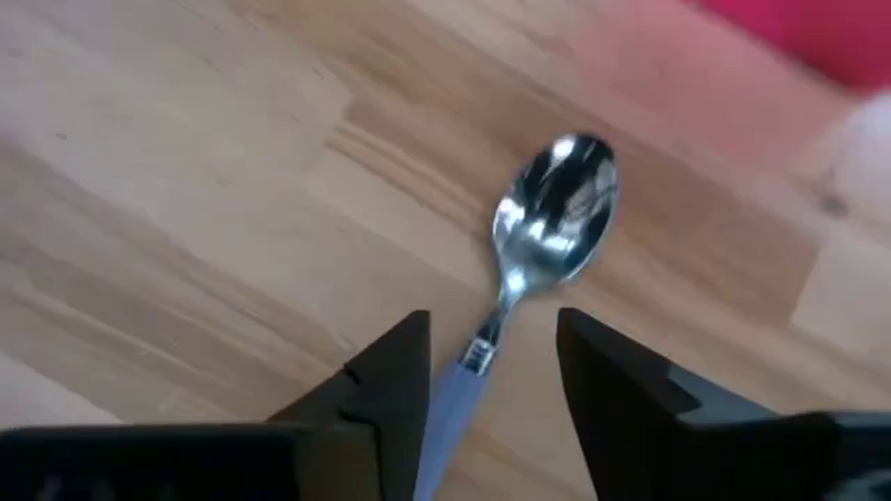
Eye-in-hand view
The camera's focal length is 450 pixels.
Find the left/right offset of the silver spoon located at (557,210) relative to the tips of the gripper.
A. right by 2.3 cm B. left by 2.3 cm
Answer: A.
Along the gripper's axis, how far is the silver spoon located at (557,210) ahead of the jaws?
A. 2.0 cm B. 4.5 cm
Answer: B.
